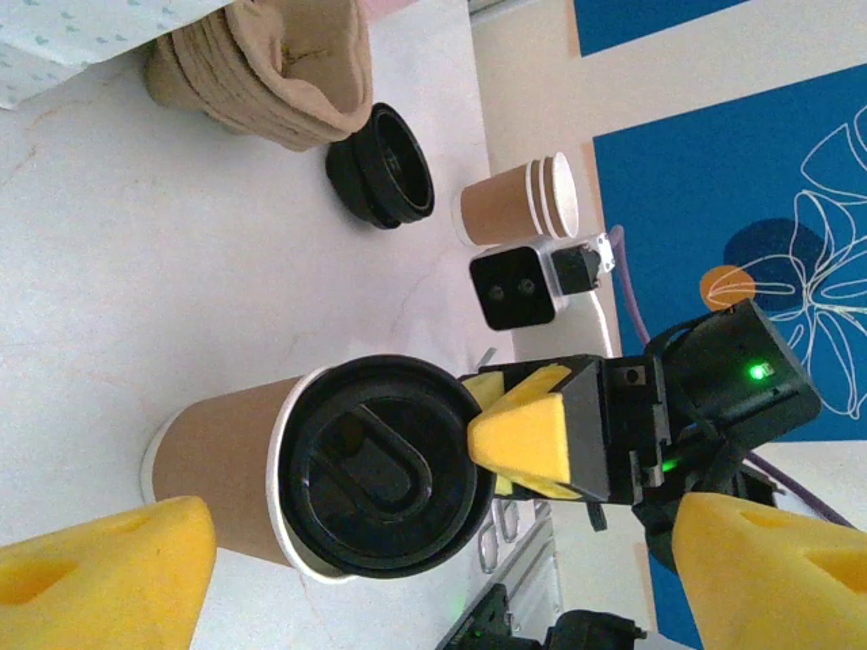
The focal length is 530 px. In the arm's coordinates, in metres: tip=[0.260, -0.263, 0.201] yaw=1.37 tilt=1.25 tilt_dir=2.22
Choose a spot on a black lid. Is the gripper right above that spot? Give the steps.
Black lid: pixel (379, 466)
Going straight down, the gripper lands: left of the image
Gap right in the image ≈ 0.078 m
Gap up in the image ≈ 0.018 m
Image right, in the arm's axes = (cos(yaw), sin(yaw)) = (cos(1.37), sin(1.37)) = (0.199, 0.980)
Image up, in the arm's axes = (-sin(yaw), cos(yaw)) = (-0.980, 0.199)
Move = gap right × image right + gap up × image up = 0.078 × (0.199, 0.980) + 0.018 × (-0.980, 0.199) = (-0.002, 0.080) m
Target = tip + move = (0.260, -0.263) + (-0.002, 0.080) = (0.258, -0.183) m
Distance to move = √((-0.002)² + 0.080²) = 0.080 m
Lined up (within 0.02 m)? 0.080 ≥ 0.02, so no
